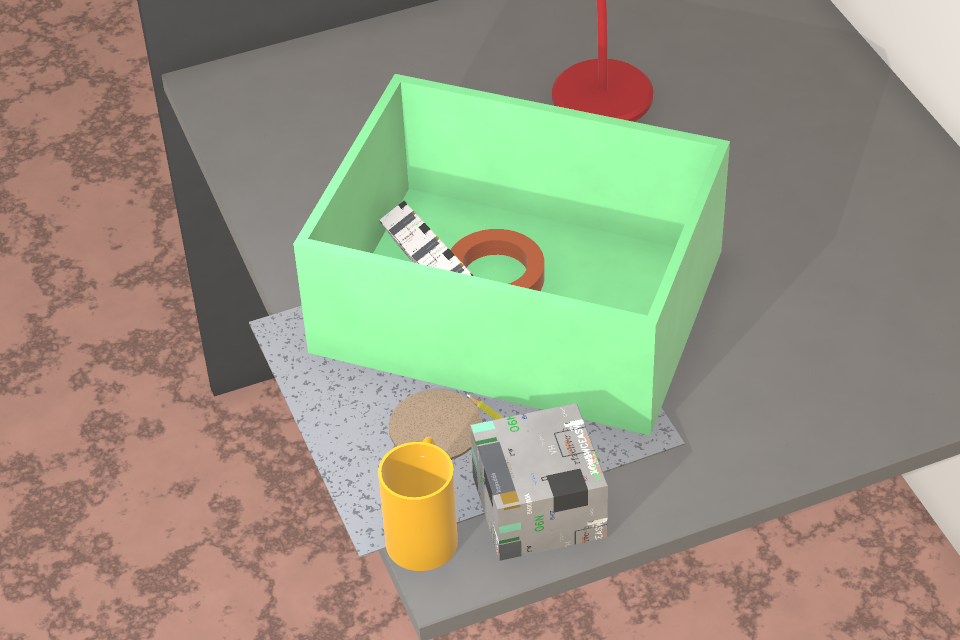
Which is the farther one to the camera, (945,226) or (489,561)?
(945,226)

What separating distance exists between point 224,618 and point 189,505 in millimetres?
213

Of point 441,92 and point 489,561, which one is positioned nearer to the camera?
point 489,561

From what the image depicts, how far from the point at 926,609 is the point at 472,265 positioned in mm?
873

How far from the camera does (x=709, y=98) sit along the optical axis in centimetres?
254.6

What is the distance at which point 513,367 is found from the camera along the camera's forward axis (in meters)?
2.151

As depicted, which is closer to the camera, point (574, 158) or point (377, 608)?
point (574, 158)

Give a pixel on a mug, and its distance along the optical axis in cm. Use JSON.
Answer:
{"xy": [418, 519], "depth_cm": 197.6}

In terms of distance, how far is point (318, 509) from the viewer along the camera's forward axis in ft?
9.513

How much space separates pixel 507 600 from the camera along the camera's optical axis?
2.017 m

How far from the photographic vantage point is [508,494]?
199.3 cm

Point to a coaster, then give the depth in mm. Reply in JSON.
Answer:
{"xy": [435, 420], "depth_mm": 2172}

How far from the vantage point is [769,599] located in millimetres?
2764

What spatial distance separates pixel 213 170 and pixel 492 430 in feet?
2.046

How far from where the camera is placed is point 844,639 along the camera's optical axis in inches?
106.86

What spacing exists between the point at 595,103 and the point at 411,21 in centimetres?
31.2

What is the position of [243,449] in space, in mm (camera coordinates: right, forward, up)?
(-353, 2984, -193)

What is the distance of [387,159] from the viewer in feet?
7.655

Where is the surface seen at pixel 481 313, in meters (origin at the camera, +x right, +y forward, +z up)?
(0.002, 2.108, 0.007)
